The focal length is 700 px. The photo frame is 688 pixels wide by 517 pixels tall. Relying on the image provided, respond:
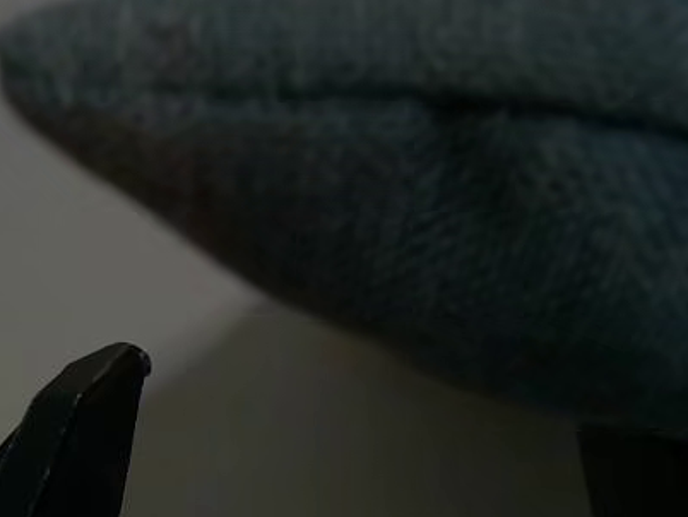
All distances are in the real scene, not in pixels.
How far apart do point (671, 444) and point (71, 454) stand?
66 mm

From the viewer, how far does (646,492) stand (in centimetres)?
8.0

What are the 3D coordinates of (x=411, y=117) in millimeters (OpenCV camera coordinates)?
(6, -12, 62)

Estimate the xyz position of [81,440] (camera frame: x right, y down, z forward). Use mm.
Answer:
(-31, 21, 79)

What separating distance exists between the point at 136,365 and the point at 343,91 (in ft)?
0.176

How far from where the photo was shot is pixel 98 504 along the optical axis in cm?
8.4

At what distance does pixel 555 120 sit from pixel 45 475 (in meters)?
0.061

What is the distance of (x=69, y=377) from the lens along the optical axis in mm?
88

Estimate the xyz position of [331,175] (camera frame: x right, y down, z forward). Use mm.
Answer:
(-1, -7, 62)

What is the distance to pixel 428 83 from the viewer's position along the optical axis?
6.1cm

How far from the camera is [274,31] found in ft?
0.205

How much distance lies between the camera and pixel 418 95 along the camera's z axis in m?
0.062

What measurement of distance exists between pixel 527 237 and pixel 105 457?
59mm

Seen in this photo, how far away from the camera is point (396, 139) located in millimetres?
62

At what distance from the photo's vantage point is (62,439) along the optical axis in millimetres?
75

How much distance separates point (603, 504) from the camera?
8.7 centimetres
